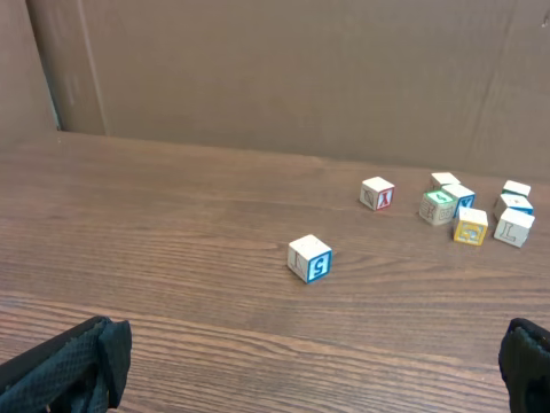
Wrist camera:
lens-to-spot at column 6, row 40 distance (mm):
642
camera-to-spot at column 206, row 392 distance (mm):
259
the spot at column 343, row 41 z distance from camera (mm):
546
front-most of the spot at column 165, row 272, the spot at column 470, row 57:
spot at column 165, row 272
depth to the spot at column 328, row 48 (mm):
557
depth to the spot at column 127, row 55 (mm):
656
